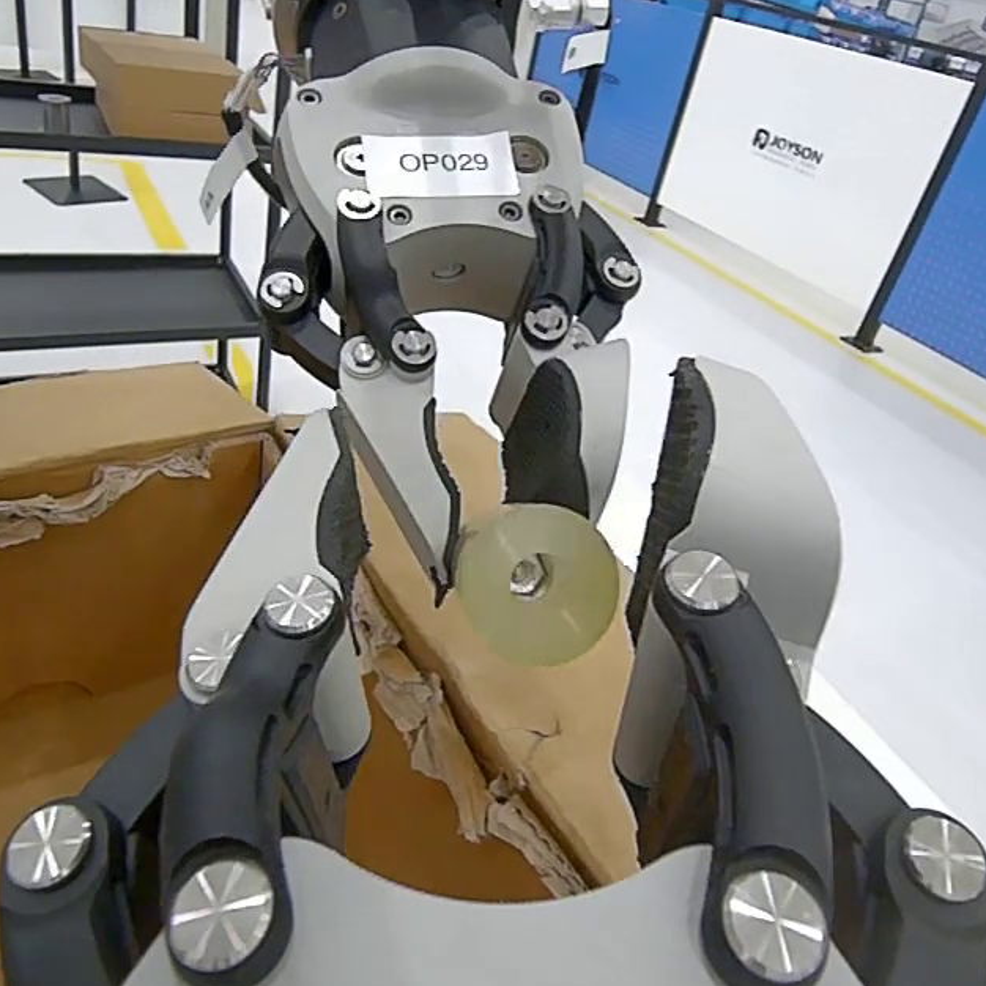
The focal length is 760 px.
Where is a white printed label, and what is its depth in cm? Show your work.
Position in the image: (471, 164)
Endpoints: (366, 168), (514, 164)
Apparent span = √((514 − 366)² + (168 − 164)²) = 148 px
Real span ≈ 3.5 cm
Distance from the camera = focal length × real span ÷ apparent span = 760 × 3.5 ÷ 148 = 18.0 cm
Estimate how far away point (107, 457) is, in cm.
32.7
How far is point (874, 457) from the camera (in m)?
2.16
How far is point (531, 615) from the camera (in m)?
0.13
